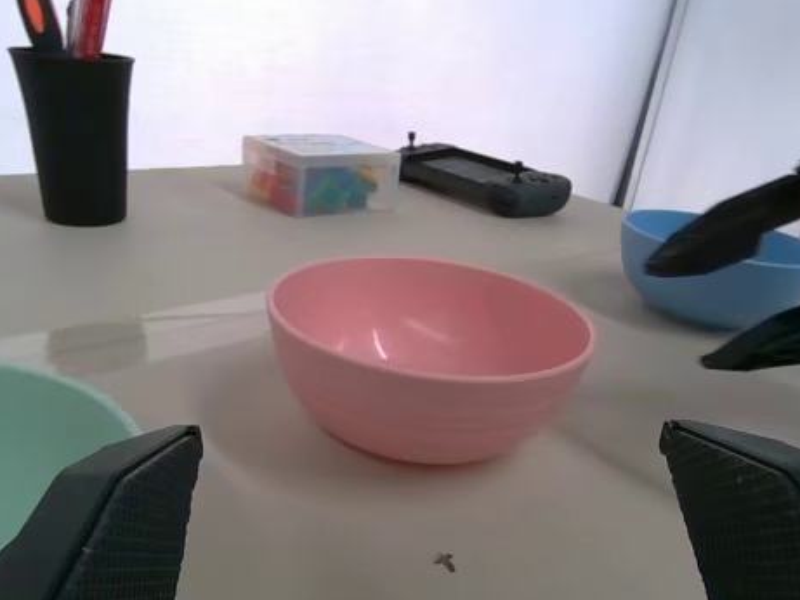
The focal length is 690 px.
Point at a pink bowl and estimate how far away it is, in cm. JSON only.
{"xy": [429, 356], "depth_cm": 34.5}
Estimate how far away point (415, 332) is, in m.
0.35
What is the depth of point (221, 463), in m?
0.27
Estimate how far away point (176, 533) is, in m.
0.09
